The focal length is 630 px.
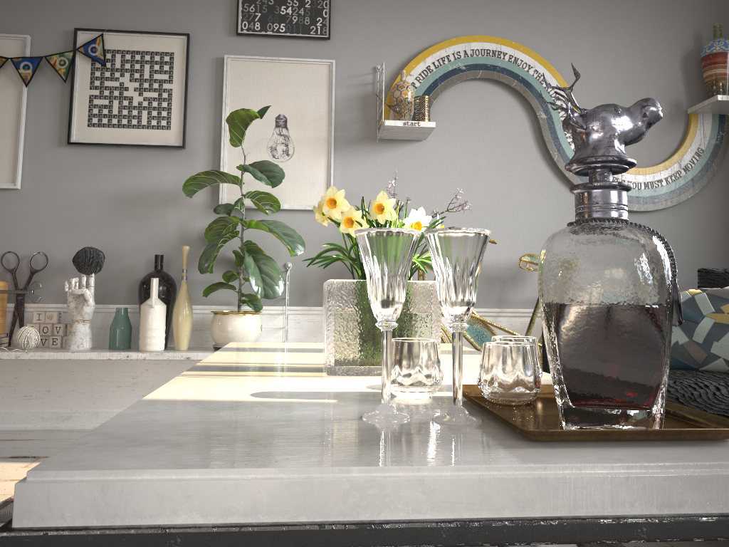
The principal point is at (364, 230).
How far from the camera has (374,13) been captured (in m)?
3.41

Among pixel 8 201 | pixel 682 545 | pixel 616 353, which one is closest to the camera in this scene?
pixel 616 353

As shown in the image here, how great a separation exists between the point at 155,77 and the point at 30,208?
0.90m

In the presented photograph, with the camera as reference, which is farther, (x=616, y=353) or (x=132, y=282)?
(x=132, y=282)

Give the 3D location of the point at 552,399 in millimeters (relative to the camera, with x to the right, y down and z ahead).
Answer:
(266, 239, 889)

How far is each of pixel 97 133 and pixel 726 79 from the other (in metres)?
3.31

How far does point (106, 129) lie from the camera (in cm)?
319

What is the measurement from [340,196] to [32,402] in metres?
2.62

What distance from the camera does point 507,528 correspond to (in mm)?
530

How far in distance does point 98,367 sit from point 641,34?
3.40 meters

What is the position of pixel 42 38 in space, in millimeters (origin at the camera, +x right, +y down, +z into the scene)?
(-1653, -987, 3232)

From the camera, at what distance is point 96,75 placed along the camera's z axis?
10.6ft

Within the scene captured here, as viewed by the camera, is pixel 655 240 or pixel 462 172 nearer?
pixel 655 240

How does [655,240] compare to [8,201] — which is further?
[8,201]

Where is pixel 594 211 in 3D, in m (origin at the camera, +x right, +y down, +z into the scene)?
(0.26, -0.02, 0.72)

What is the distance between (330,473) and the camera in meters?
0.54

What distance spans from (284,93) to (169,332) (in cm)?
134

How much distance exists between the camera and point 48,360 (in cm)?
307

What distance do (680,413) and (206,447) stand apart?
1.82 ft

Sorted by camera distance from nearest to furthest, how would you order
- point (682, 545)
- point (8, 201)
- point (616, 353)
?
point (616, 353)
point (682, 545)
point (8, 201)

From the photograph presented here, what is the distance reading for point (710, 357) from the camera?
210cm

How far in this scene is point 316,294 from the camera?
3.23m

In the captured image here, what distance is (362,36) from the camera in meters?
3.39
